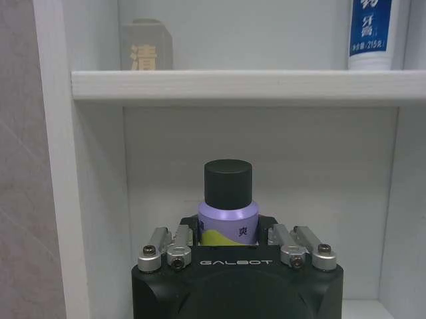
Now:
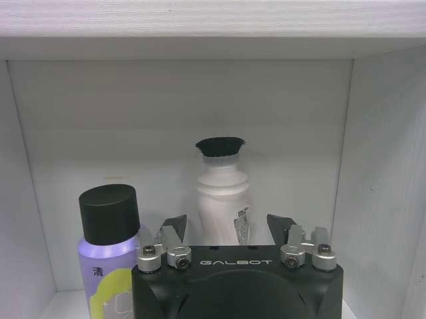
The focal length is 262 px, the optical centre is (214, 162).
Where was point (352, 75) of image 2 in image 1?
[397, 121]
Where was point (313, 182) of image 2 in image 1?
[363, 211]
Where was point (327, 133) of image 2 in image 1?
[376, 169]
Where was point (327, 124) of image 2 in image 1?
[376, 161]
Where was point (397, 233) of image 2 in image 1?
out of view
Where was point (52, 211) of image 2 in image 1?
[140, 226]
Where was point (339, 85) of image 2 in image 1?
[386, 129]
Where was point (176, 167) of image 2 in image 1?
hidden
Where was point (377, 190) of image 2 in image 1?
out of view
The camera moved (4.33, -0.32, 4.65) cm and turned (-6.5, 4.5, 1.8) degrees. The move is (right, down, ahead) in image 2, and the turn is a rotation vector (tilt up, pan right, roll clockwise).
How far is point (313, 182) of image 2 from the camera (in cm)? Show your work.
Match in image 1: (363, 211)
Lens distortion: small
Corrected for the turn = (363, 211) rotated by (6.5, -4.5, -1.8) degrees = (336, 175)
Disparity in x = 336 − 313 = 23 px
Pixels from centre = 336 − 214 = 122 px
Depth = (focal length × move right − pixels from centre × move ahead) / disparity = (262 × 4.33 − 122 × 4.65) / 23 = (1134.46 − 567.3) / 23 = 567.16 / 23 = 24.7 cm
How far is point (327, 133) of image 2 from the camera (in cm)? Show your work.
Match in image 1: (376, 169)
Lens distortion: small
Corrected for the turn = (376, 169) rotated by (6.5, -4.5, -1.8) degrees = (349, 135)
Disparity in x = 349 − 327 = 22 px
Pixels from centre = 349 − 214 = 135 px
Depth = (focal length × move right − pixels from centre × move ahead) / disparity = (262 × 4.33 − 135 × 4.65) / 22 = (1134.46 − 627.75) / 22 = 506.71 / 22 = 23.0 cm
